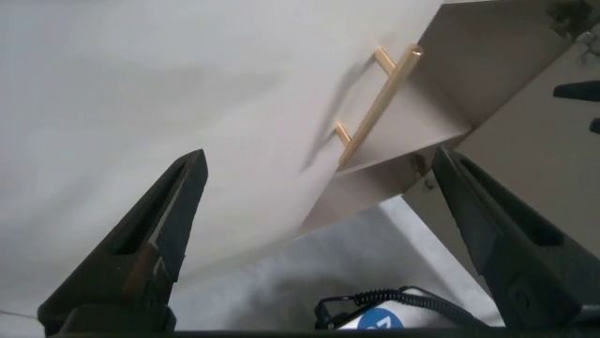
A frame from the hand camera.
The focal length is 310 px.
**Question:** Estimate the camera's range to the brass handle at 382,101. (in cm) No need to be exact.
**Answer:** Looks like 24 centimetres.

**Question:** I want to know how far point 341,54 is from the camera. (in cm) No need to be exact.
**Answer:** Depth: 20 centimetres.

**Question:** camera-to-point 535,134 minus camera-to-point 127,115? (in cm) No need to be exact.
**Answer:** Approximately 38 centimetres.

**Question:** delta depth point 385,153 vs point 61,45? (in cm) No need to be exact.
**Answer:** Close to 44 centimetres.

**Question:** What's the camera depth reading for point 230,81? (in cm) No need to be exact.
**Answer:** I'd say 17 centimetres.

**Question:** distance camera point 112,40
(in cm) No need to be exact.
**Answer:** 12 centimetres from the camera.

**Question:** Any idea how far the brass handle at 382,101 is from point 127,115? (in cm) No need to be exact.
**Answer:** 18 centimetres

